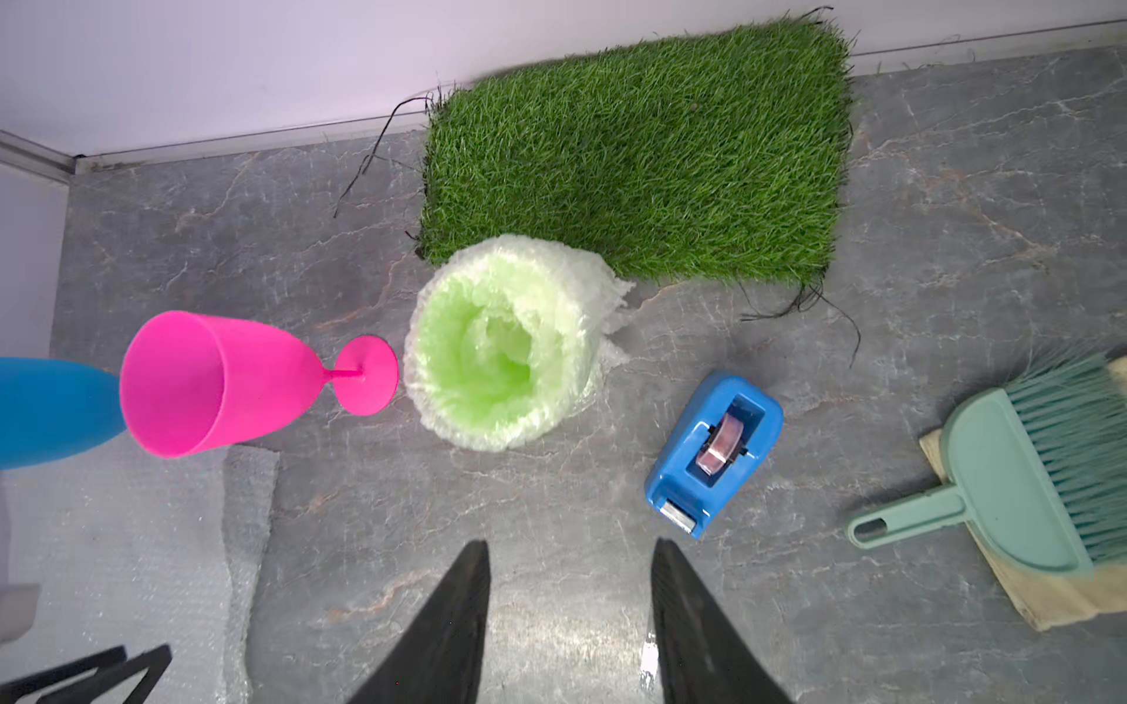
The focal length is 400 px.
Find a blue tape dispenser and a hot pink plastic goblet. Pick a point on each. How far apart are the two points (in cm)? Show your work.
Blue tape dispenser: at (729, 426), depth ≈ 27.7 cm
Hot pink plastic goblet: at (252, 382), depth ≈ 24.9 cm
Gap in the image plane ≈ 31.4 cm
Depth gap = 27.7 - 24.9 = 2.8 cm
Distance = sqrt(gap in the image plane^2 + depth gap^2) = sqrt(31.4^2 + 2.8^2) = 31.5 cm
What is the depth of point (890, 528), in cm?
29.0
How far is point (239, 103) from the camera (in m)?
0.425
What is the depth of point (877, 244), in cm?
31.7
